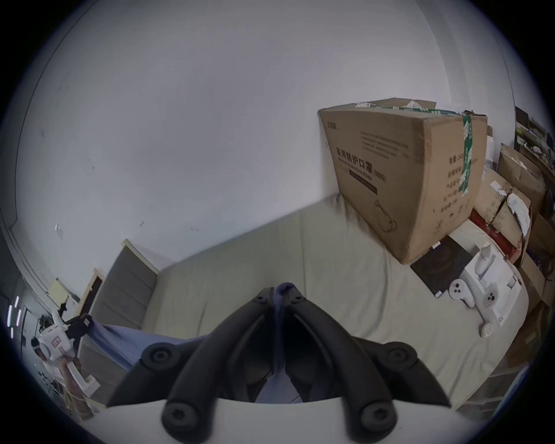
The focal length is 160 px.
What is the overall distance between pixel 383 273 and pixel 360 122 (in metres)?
0.52

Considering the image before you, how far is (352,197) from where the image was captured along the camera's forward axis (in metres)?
0.77

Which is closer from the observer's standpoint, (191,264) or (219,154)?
(219,154)

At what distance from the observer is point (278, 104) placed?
2.088 feet

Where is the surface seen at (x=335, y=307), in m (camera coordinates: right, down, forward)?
(0.193, 0.283, 0.478)

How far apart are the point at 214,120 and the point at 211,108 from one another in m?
0.06

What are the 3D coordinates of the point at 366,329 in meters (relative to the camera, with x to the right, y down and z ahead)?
(0.268, 0.325, 0.379)

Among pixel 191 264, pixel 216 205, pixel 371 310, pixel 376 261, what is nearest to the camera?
pixel 371 310

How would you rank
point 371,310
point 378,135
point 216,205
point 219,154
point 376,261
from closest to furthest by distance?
point 378,135 < point 371,310 < point 376,261 < point 219,154 < point 216,205

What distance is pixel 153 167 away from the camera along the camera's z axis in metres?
0.69

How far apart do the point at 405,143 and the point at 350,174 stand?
0.41 metres

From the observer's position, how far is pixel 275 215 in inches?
38.85

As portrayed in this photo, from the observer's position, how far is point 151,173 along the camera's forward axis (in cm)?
70.2

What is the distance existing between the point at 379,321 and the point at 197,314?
75.7cm

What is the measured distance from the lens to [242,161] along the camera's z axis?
0.77m

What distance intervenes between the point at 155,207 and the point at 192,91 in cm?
68.6

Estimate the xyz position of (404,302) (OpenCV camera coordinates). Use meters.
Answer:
(0.407, 0.258, 0.380)

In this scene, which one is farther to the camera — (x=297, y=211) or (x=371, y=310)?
(x=297, y=211)

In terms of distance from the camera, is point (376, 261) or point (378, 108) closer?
point (378, 108)

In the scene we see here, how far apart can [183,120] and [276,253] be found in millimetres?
787

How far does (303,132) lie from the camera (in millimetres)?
733

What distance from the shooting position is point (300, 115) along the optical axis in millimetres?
679

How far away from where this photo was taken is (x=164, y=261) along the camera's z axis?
105.8 cm
